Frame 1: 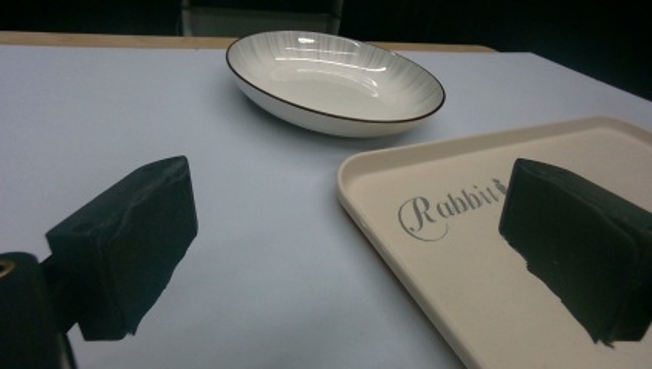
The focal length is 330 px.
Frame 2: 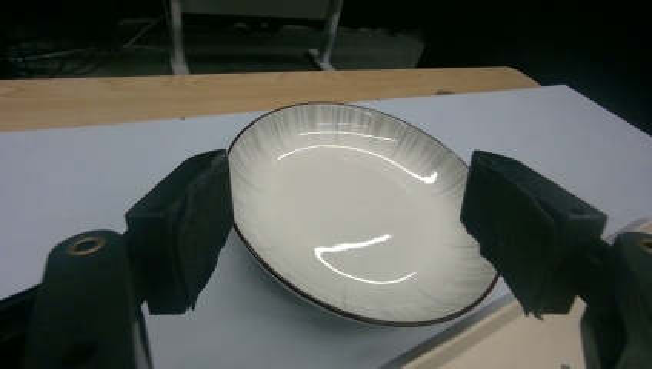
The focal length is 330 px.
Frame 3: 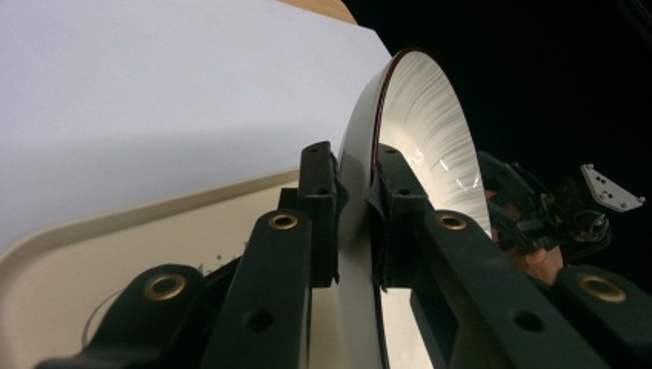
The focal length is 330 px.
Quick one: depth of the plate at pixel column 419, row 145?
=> roughly 20.2 centimeters
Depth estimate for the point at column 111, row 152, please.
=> roughly 19.4 centimeters
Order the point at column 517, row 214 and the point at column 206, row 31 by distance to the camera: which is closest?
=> the point at column 206, row 31
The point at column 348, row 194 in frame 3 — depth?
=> roughly 9.9 centimeters
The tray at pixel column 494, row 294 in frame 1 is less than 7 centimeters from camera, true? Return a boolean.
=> false
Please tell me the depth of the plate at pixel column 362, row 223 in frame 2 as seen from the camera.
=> roughly 23.5 centimeters
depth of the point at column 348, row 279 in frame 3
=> roughly 9.6 centimeters
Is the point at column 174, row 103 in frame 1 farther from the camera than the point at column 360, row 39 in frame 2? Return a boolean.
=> false
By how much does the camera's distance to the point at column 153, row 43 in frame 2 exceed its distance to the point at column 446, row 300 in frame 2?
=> roughly 137.7 centimeters
